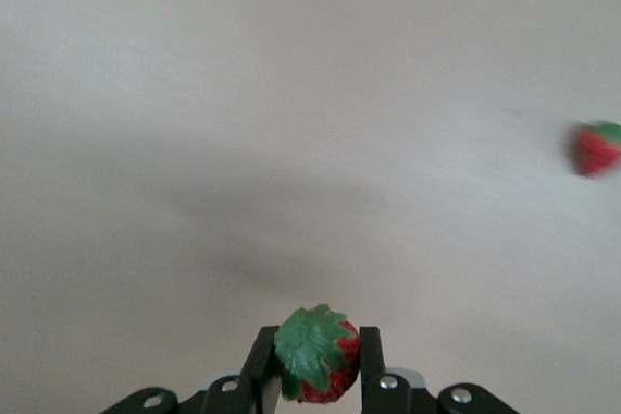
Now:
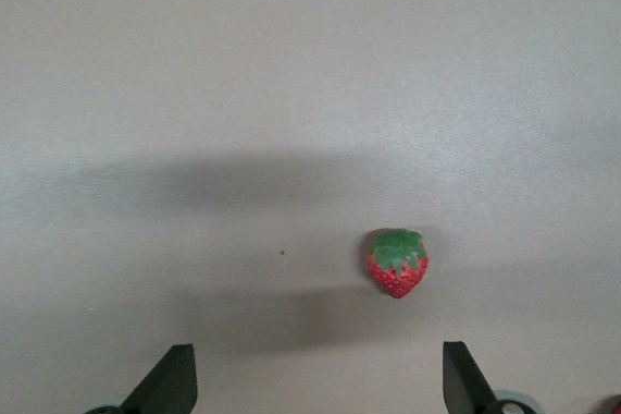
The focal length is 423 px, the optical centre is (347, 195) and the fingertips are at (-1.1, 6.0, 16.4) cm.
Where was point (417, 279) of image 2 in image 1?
[617, 155]
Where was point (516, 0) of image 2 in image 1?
out of view
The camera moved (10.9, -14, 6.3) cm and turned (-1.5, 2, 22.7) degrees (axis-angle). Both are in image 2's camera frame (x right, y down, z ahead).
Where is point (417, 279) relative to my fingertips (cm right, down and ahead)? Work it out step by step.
In image 1: (617, 155)
Lens distortion: small
Corrected for the turn = (617, 155) rotated by (1.5, -2, -22.7) degrees = (561, 48)
Disparity in y = 48 − 279 = -231 px
Pixels from centre = 48 − 195 = -147 px
Depth = (focal length × move down − pixels from centre × move ahead) / disparity = (423 × (-14) − (-147) × 6.3) / (-231) = (-5922 − (-926.1)) / (-231) = -4995.9 / (-231) = 21.6 cm
Right of the camera = (x − centre x) × depth / focal length = (417 − 347) × 21.6 / 423 = 3.6 cm
Down from the camera = (y − centre y) × depth / focal length = (279 − 195) × 21.6 / 423 = 4.3 cm
From the fingertips = (right, down, depth) − fingertips = (3.6, 4.3, 21.6) − (-1.1, 6.0, 16.4) = (4.7, -1.7, 5.2) cm
Between the fingers? no
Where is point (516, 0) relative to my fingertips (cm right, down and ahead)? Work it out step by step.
In image 1: out of view, so can't triangulate
Estimated depth ≈ 22.5 cm
Right of the camera ≈ 9.1 cm
Down from the camera ≈ -10.5 cm
From the fingertips = (right, down, depth) − fingertips = (9.1, -10.5, 22.5) − (-1.1, 6.0, 16.4) = (10.2, -16.5, 6.1) cm
Between the fingers? no
